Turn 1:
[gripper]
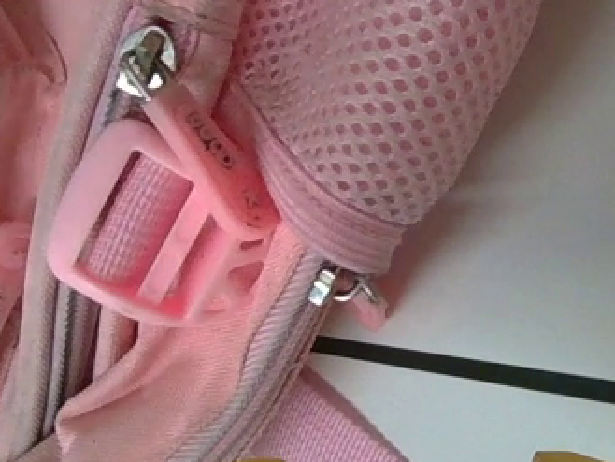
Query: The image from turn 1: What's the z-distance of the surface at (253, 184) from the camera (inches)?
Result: ~5.2 in.
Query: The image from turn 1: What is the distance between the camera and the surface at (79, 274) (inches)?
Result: ~5.5 in.
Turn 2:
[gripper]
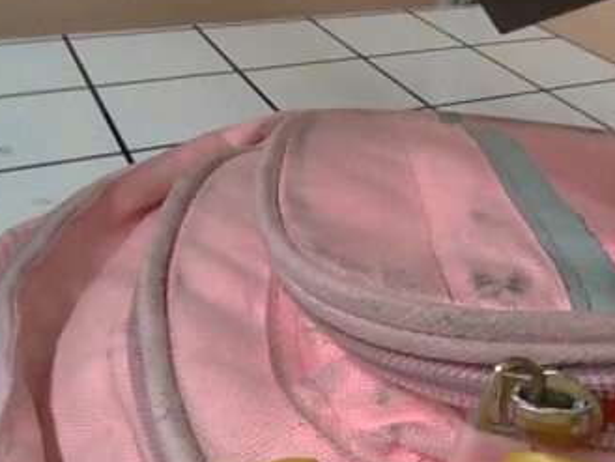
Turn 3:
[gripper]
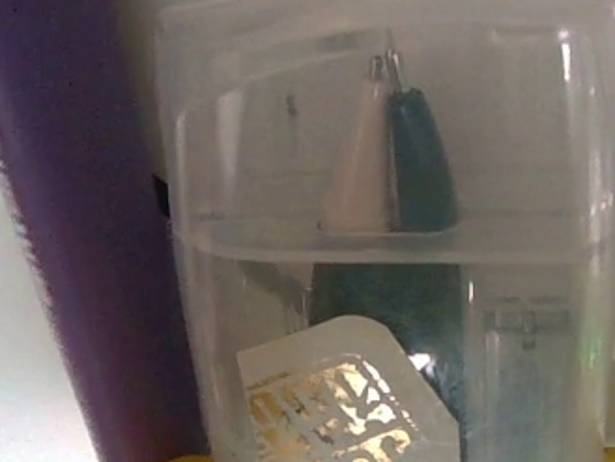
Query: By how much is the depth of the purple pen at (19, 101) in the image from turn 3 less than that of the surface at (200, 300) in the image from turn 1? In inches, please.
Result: 2.6 in.
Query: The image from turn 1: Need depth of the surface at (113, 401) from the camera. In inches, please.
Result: ~6.3 in.
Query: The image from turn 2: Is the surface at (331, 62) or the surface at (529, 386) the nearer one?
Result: The surface at (529, 386).
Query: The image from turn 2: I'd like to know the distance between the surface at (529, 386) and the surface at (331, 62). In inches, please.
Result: ~18.9 in.
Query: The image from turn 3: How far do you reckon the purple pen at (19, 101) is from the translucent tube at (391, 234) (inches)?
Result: ~1.5 in.
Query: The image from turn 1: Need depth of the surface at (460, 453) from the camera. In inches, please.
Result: ~5.6 in.
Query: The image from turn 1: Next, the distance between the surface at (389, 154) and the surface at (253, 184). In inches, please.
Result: ~1.0 in.
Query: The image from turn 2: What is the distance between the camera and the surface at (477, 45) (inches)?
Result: ~23.9 in.
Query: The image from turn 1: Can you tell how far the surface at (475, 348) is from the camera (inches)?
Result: ~5.6 in.
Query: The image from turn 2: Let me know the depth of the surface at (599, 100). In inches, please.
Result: ~20.4 in.
